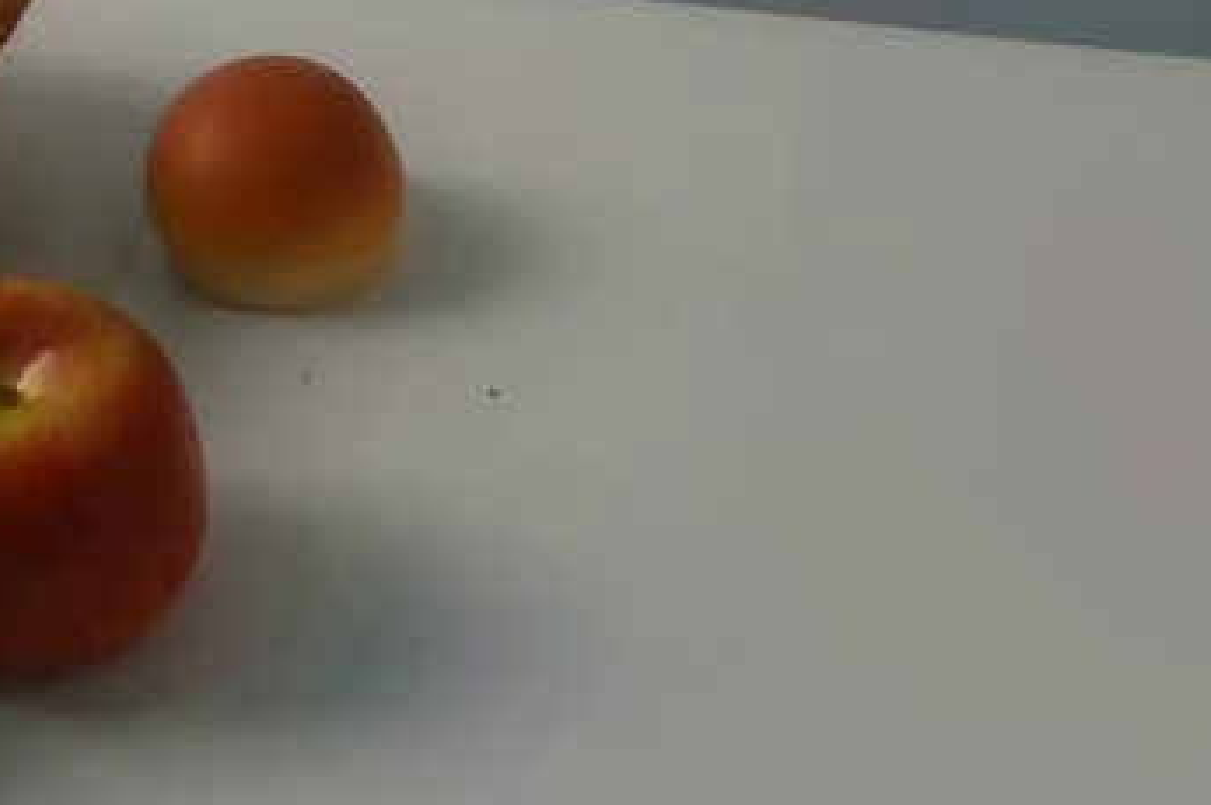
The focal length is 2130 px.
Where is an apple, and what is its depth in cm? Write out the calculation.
Location: (8, 435)
Edge pixels: (14, 281), (14, 677)
Apparent span = 677 - 281 = 396 px
True span: about 8.6 cm
Distance from the camera = focal length * true span / apparent span = 2130 * 8.6 / 396 = 46.3 cm
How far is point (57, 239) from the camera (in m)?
0.594
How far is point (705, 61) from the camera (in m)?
0.671
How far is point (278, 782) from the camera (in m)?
0.462
